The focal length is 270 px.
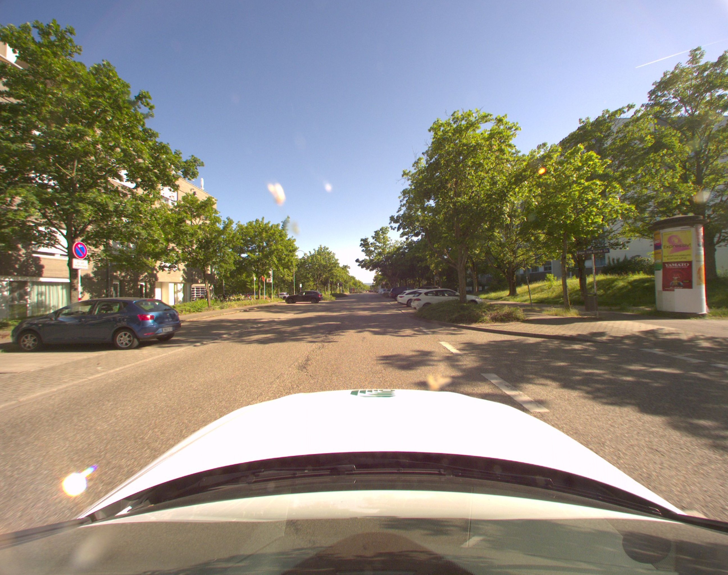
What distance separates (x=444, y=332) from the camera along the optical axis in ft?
31.7

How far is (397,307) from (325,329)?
13.3m

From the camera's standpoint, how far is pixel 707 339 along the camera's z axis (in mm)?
7422

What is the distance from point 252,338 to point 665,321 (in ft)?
49.2

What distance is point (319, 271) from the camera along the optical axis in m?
64.5

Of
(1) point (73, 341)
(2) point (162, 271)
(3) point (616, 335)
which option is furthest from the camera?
(2) point (162, 271)

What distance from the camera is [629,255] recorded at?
37.8 metres

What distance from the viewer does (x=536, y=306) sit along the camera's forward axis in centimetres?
1779

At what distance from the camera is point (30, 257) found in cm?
1428

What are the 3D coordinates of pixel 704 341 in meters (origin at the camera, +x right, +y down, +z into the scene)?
(8.95, 1.47, 7.26)

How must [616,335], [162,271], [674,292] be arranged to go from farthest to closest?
1. [162,271]
2. [674,292]
3. [616,335]

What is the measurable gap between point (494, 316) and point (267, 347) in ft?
29.4

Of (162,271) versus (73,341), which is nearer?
(73,341)

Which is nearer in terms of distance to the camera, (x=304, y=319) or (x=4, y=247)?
(x=4, y=247)

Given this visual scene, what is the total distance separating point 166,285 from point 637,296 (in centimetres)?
3561

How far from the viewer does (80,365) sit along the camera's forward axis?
5.84 metres

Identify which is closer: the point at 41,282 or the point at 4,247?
the point at 4,247

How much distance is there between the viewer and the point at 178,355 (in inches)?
275

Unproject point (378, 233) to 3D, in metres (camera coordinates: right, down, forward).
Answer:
(1.68, -9.29, 48.59)

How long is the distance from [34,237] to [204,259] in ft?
40.3

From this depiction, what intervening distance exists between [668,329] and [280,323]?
14863 millimetres

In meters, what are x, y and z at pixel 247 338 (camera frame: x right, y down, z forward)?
(-4.14, 1.76, 9.28)

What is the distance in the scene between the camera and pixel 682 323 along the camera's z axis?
31.6 feet
